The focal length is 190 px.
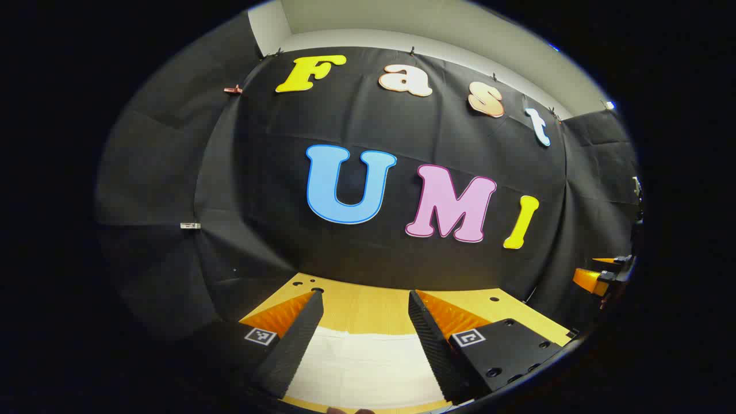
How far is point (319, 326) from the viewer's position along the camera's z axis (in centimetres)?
46.0

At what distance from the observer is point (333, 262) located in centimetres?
75.2

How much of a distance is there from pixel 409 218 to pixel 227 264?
87.1 centimetres

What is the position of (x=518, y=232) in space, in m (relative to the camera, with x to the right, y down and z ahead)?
(0.641, 0.104, 0.579)

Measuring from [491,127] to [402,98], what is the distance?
0.37 meters

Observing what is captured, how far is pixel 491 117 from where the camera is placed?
520 mm

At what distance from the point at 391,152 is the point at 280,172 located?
0.45m

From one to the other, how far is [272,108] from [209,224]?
685 millimetres

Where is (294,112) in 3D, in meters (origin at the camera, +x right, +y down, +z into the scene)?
(-0.300, -0.455, 0.611)

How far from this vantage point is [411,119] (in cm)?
57.4

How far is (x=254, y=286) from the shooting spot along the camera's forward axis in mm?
727

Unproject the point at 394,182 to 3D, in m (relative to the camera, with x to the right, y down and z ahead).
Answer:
(0.095, -0.112, 0.636)

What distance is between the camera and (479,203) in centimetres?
58.7

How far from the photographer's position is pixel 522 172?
0.53 meters

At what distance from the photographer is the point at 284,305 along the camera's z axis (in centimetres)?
11.5

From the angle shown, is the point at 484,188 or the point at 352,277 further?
the point at 352,277

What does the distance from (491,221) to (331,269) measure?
0.70m

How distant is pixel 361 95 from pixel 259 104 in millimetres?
493

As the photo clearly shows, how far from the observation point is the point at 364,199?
0.66m

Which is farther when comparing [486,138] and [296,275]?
[296,275]

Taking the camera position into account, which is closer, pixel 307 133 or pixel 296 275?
pixel 307 133
